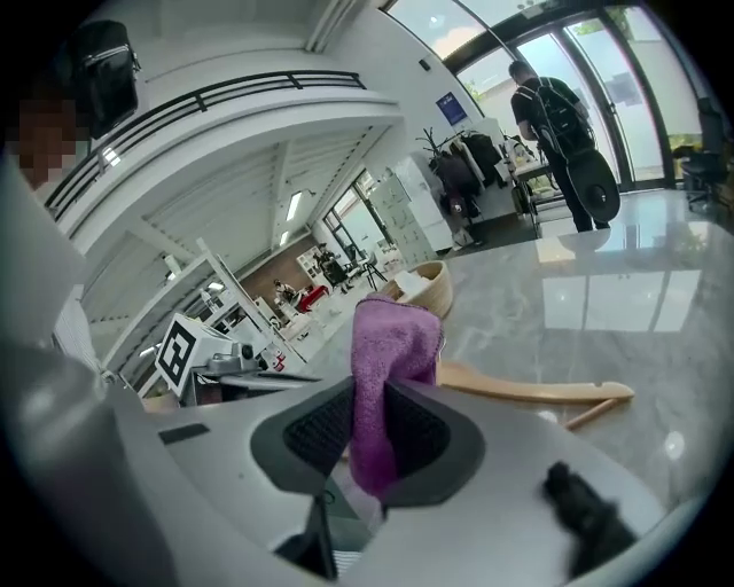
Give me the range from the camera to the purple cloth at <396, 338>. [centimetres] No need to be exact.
11 cm.
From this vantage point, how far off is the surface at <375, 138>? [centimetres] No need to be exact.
265 cm.
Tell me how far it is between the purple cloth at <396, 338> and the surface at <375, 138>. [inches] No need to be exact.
156 in.
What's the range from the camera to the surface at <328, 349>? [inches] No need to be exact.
22 in.
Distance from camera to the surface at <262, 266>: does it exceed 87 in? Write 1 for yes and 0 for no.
1
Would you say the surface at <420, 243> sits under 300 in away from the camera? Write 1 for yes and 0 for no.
1
